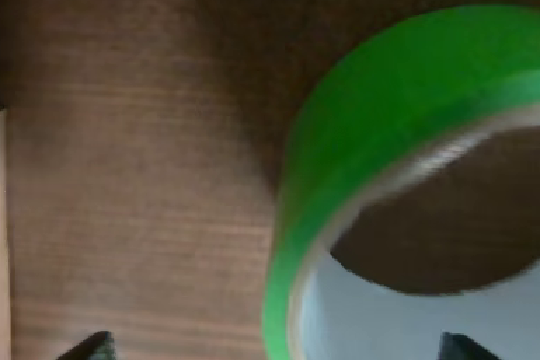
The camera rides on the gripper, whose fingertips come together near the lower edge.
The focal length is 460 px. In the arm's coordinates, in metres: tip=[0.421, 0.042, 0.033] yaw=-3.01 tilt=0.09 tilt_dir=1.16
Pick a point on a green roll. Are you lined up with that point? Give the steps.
Green roll: pixel (473, 69)
Spot straight below the gripper: (279, 354)
Offset right in the picture ≈ 0.027 m
Offset up in the picture ≈ 0.060 m
Picture right, in the arm's axes = (cos(yaw), sin(yaw)) = (cos(-3.01), sin(-3.01)) = (-0.991, -0.131)
Picture up, in the arm's axes = (-sin(yaw), cos(yaw)) = (0.131, -0.991)
Move = offset right · picture right + offset up · picture up = 0.027 · (-0.991, -0.131) + 0.060 · (0.131, -0.991) = (-0.019, -0.063) m
Target = tip + move = (0.421, 0.042) + (-0.019, -0.063) = (0.402, -0.021) m
Length of the move = √((-0.019)² + (-0.063)²) = 0.066 m
Lined up (within 0.02 m)? 0.066 ≥ 0.02, so no
